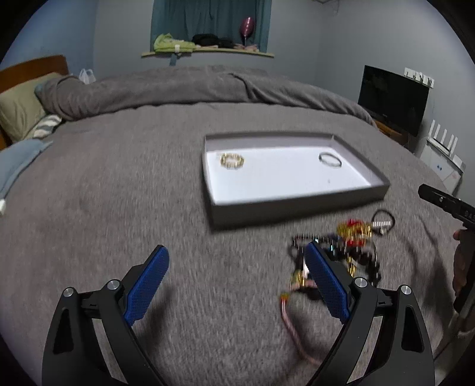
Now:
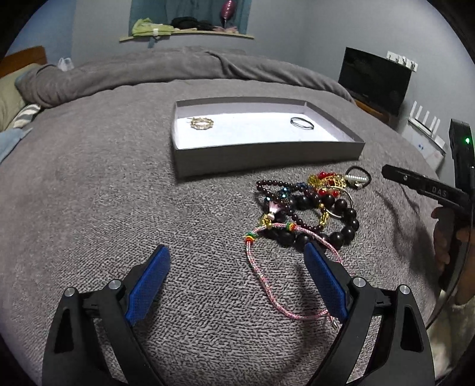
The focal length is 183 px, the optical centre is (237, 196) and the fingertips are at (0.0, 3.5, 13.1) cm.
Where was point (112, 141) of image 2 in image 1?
[140, 174]
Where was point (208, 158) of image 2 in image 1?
[242, 210]
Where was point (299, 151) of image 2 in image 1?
[329, 199]
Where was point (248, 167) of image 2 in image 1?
[281, 217]
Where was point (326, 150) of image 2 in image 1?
[354, 196]
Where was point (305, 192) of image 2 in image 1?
[335, 245]
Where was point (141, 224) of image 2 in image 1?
[180, 279]
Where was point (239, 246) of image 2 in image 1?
[275, 303]
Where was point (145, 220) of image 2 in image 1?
[183, 274]
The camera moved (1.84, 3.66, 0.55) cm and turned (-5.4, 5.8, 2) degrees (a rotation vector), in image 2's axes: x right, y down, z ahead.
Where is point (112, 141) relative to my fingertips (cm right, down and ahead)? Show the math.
Same point in image 1: (140, 174)
Lens distortion: too large to triangulate
Depth ≈ 23.8 cm
Right of the camera ≈ -20.3 cm
Down from the camera ≈ -8.9 cm
From the fingertips = (right, down, depth) - fingertips = (-20.3, -8.9, 23.8) - (0.0, 3.5, 13.1) = (-20.3, -12.4, 10.7) cm
Is that point where the fingertips would close? no
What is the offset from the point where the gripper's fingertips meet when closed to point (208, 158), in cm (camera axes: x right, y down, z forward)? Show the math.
Same point in image 1: (242, 210)
Lens distortion: small
Corrected for the turn = (242, 210) rotated by (5.4, -5.8, -2) degrees = (224, 193)
Shift in y = 193 - 158 = 35 px
Pixels from centre = 193 - 196 = -3 px
Depth = (focal length * move down - pixels from centre * move ahead) / shift = (183 * 3.66 - (-3) * 0.55) / 35 = (669.78 - (-1.65)) / 35 = 671.43 / 35 = 19.2 cm
Right of the camera = (x - centre x) * depth / focal length = (208 - 237) * 19.2 / 183 = -3.0 cm
Down from the camera = (y - centre y) * depth / focal length = (158 - 196) * 19.2 / 183 = -4.0 cm
From the fingertips = (right, down, depth) - fingertips = (-3.0, -4.0, 19.2) - (0.0, 3.5, 13.1) = (-3.0, -7.5, 6.1) cm
Is that point where the fingertips would close? no
